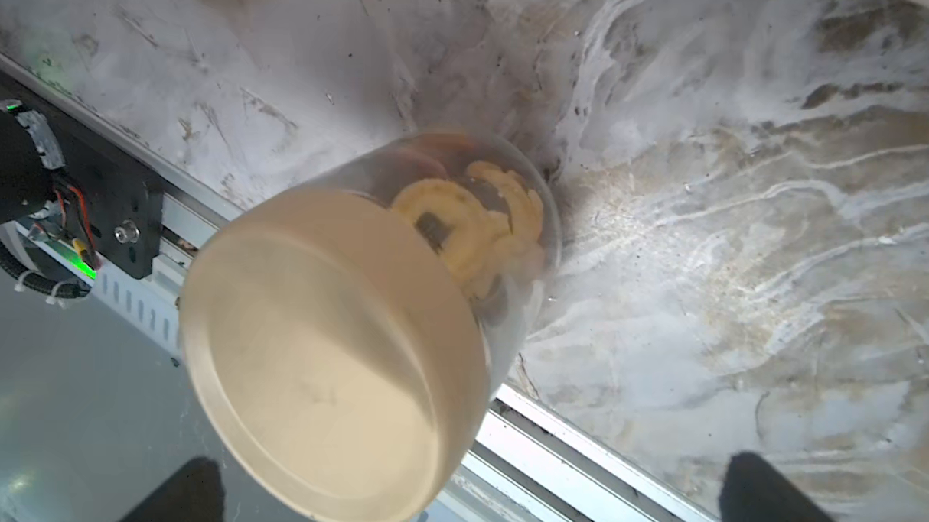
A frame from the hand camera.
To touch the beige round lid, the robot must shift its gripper 32 mm left, 5 mm up and 26 mm forward.
